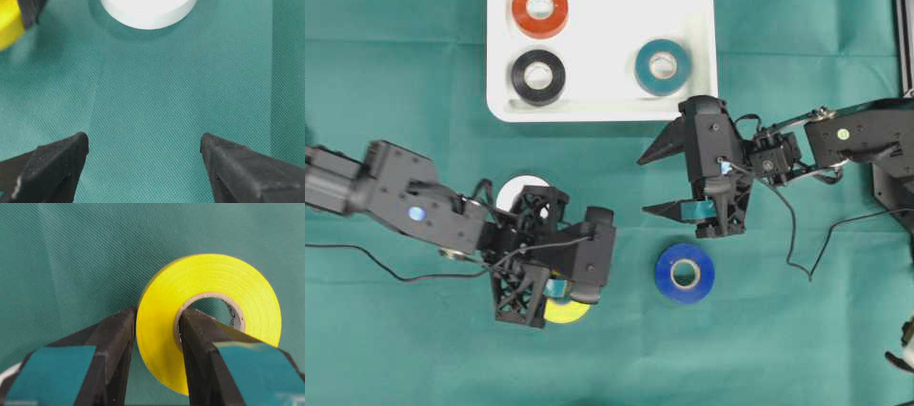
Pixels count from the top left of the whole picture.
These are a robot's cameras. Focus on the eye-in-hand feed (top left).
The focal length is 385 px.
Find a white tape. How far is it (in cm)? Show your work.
Pixel: (147, 2)
Endpoints: (103, 5), (193, 5)
Size in the image = 193 − 103 = 90 px
Physical size ≈ 6.5 cm
Depth = focal length × physical size / size in the image = 385 × 6.5 / 90 = 27.8 cm
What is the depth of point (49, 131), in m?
0.255
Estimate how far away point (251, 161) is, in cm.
11.2
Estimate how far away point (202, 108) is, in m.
0.258
